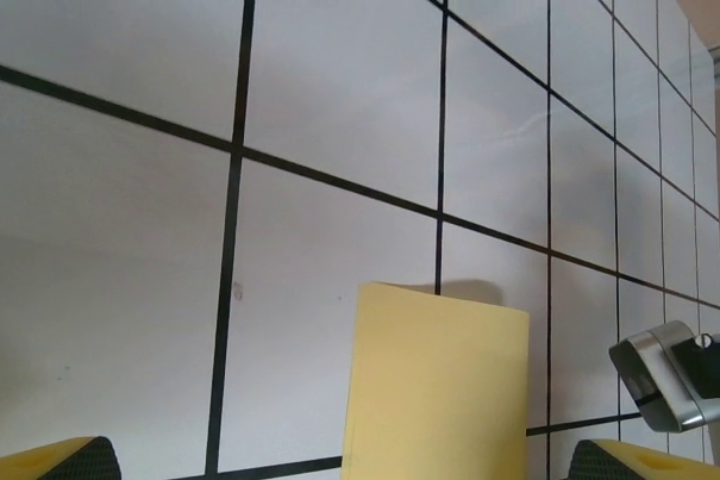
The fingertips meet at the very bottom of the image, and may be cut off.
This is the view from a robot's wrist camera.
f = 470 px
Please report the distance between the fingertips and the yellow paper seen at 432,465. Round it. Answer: Looks like 4 in.
